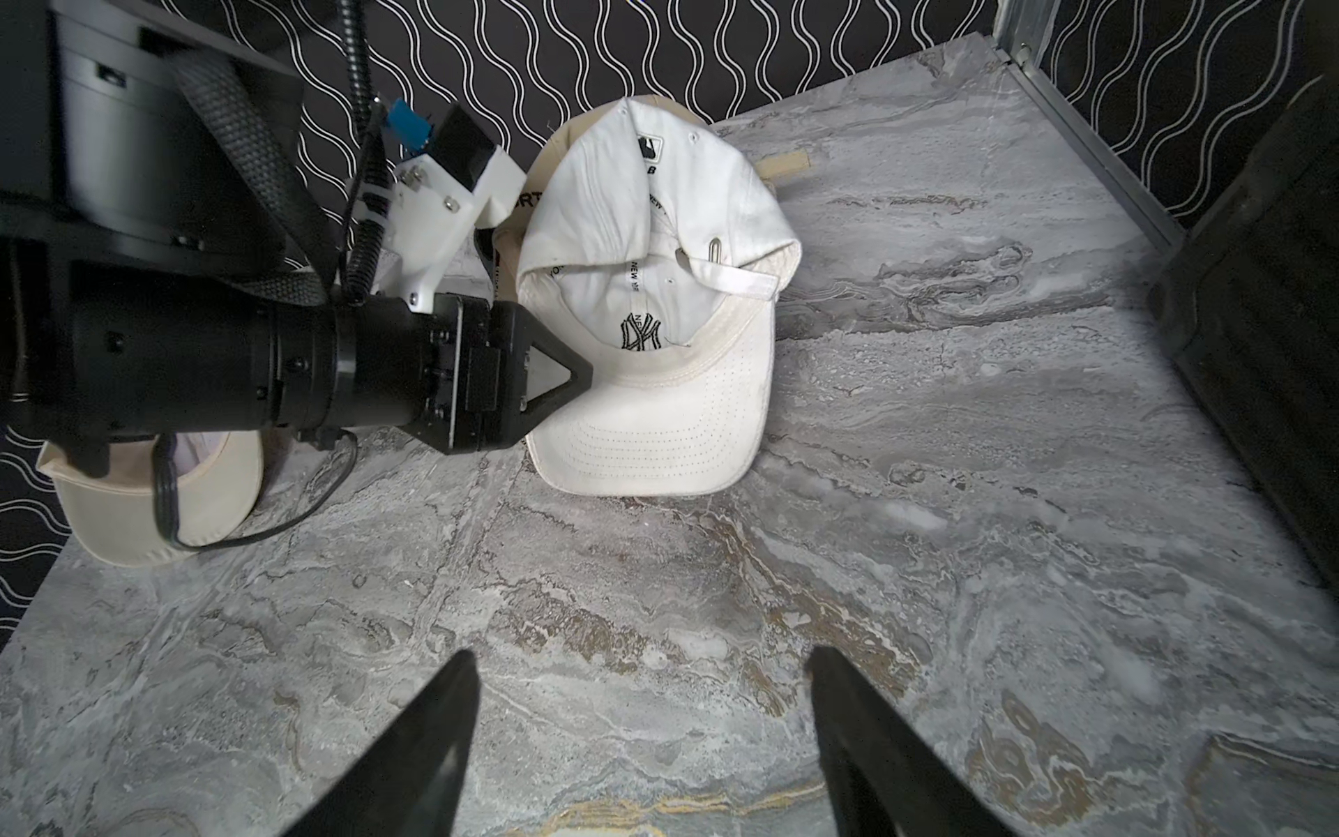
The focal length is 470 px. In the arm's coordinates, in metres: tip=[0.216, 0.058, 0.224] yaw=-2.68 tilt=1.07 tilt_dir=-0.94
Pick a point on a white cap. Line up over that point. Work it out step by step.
White cap: at (657, 266)
Where the gripper would land: (761, 717)
Gap right in the image ≈ -0.036 m
Gap up in the image ≈ 0.273 m
Image right, in the arm's axes = (cos(yaw), sin(yaw)) = (cos(-2.68), sin(-2.68)) = (-0.895, -0.445)
Image up, in the arm's axes = (-sin(yaw), cos(yaw)) = (0.445, -0.895)
Move = gap right · image right + gap up · image up = -0.036 · (-0.895, -0.445) + 0.273 · (0.445, -0.895) = (0.154, -0.228) m
New position = tip + move = (0.216, 0.058) + (0.154, -0.228) = (0.370, -0.170) m
Distance to move = √(0.154² + (-0.228)²) = 0.275 m
Lined up already (within 0.02 m)? 0.275 ≥ 0.02, so no
